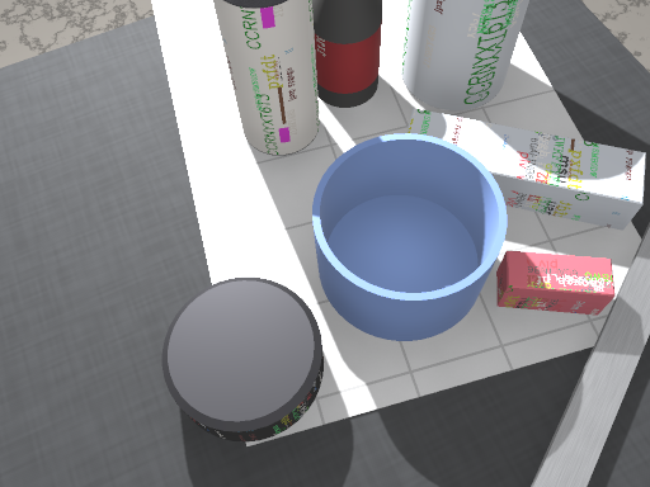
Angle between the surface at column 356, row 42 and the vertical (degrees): 0
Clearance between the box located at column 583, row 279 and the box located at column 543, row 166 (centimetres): 3.8
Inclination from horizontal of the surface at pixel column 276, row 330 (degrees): 0
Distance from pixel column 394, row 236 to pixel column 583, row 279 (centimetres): 11.2
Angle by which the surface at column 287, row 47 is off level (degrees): 90
